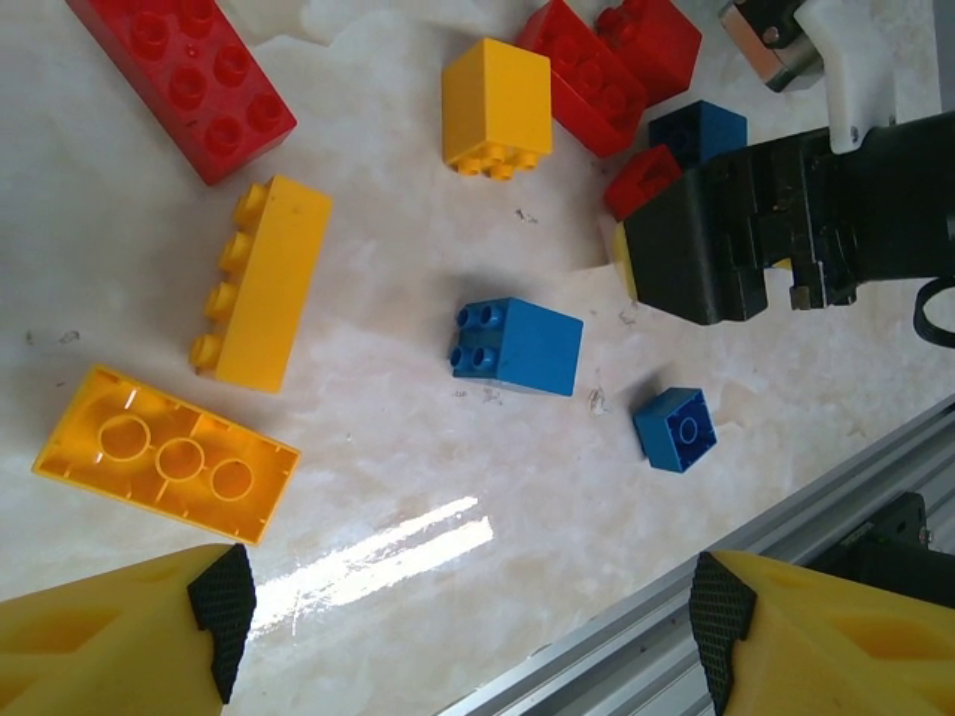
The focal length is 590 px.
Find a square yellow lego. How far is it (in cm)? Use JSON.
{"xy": [496, 88], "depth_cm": 21.7}
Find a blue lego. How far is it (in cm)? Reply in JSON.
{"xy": [523, 343], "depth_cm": 22.3}
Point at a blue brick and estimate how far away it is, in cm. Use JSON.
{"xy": [702, 130], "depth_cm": 28.2}
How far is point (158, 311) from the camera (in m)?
0.185
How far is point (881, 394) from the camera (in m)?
0.449
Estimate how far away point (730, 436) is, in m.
0.346
